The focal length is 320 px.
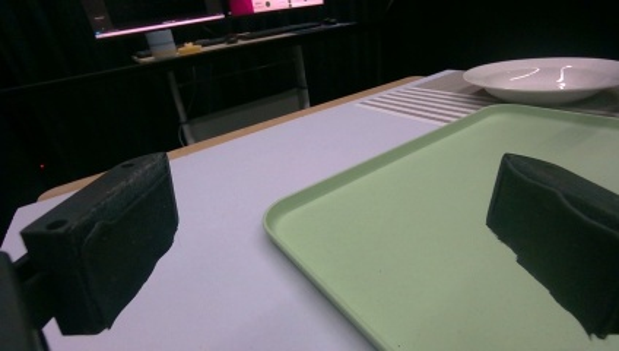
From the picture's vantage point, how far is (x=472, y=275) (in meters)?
0.198

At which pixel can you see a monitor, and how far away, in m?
(154,15), 1.438 m

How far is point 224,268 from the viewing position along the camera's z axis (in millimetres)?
240

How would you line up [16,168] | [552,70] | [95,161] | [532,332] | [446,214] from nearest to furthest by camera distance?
[532,332] → [446,214] → [552,70] → [16,168] → [95,161]

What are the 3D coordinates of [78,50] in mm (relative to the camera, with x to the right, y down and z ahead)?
(-1110, -600, 1512)

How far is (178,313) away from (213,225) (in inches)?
3.77

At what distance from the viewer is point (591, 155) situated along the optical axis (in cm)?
30.3

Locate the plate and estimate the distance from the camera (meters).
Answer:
(548,78), 0.510 meters

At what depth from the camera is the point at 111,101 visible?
1.558m

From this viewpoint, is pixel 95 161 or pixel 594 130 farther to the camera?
pixel 95 161

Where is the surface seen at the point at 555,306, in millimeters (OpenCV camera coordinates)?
(136, 72, 172)

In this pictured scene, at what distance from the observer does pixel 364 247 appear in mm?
233

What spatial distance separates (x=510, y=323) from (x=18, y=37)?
198.9 centimetres

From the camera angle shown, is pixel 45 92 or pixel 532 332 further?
pixel 45 92

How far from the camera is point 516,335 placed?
16.1 centimetres

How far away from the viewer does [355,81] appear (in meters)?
2.066

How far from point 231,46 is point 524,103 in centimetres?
110.4

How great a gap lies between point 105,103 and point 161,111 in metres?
0.255

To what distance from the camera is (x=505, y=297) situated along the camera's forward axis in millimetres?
181
